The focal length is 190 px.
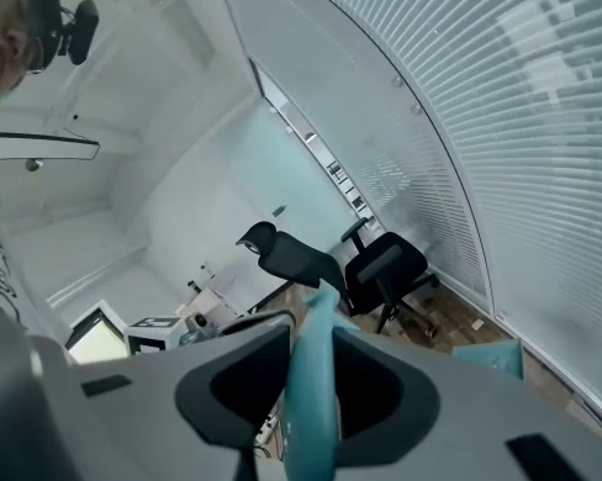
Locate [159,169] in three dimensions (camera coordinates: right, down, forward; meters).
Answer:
(-2.182, -1.072, 2.402)

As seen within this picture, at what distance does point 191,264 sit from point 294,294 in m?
1.690

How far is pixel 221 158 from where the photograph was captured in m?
2.375

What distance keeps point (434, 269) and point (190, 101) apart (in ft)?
11.840

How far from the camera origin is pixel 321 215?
257.3 centimetres

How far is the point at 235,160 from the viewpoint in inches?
93.87

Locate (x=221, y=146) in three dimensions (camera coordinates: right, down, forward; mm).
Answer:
(-1120, -1302, 2333)

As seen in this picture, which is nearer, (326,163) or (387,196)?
(387,196)

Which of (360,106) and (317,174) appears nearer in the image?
(360,106)

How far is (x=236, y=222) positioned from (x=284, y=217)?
697 mm

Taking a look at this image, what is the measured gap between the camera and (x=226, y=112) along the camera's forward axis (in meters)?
2.220

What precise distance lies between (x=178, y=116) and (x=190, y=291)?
9.102ft

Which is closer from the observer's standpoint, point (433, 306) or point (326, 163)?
point (433, 306)

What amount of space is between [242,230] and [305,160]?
1306mm

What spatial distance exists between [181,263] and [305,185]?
7.517 ft

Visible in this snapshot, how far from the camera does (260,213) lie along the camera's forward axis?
8.416 ft

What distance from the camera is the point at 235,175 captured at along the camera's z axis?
243.4 centimetres

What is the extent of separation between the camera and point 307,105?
1.173m

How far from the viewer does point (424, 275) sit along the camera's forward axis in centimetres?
114.6

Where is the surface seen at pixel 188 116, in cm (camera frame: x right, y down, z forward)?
(-168.7, -180.3, 222.1)

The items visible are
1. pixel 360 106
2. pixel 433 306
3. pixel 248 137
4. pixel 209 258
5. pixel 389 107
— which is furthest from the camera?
pixel 209 258

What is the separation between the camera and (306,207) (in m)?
2.543

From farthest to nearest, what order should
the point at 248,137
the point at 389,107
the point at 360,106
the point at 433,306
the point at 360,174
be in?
the point at 248,137 → the point at 360,174 → the point at 433,306 → the point at 360,106 → the point at 389,107
